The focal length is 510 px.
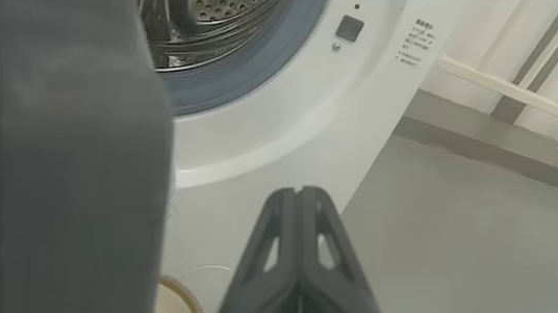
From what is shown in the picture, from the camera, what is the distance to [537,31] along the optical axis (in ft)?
4.731

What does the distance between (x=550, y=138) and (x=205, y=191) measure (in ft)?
5.193

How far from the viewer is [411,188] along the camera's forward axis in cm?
122.1

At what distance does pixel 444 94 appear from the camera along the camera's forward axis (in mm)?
1623

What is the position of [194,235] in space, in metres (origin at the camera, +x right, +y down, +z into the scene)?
(-0.091, 0.086, 0.572)

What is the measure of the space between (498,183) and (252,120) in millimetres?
1172

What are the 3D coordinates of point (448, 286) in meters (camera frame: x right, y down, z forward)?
(0.320, 0.249, 0.980)

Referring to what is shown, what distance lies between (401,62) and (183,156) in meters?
0.232

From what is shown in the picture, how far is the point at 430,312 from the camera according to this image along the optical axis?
901 mm

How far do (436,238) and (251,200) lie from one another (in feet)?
2.166

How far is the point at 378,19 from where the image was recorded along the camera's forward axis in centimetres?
45.7

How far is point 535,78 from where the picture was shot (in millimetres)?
1538

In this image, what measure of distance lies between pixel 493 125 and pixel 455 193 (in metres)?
0.464

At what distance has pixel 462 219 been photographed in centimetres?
120.2

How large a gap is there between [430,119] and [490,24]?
319mm

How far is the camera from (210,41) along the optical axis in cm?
49.1

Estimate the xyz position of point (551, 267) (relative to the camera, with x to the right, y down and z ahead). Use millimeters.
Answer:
(638, 265, 1191)

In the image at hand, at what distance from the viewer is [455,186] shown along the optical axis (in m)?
1.329
